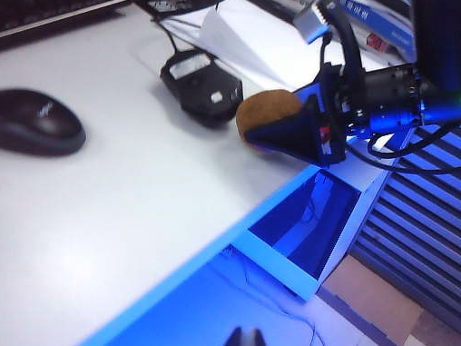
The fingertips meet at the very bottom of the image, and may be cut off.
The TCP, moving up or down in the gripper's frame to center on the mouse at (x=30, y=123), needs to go 5 centimetres down.
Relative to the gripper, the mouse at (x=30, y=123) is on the left.
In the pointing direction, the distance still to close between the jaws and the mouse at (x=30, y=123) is 25 centimetres.
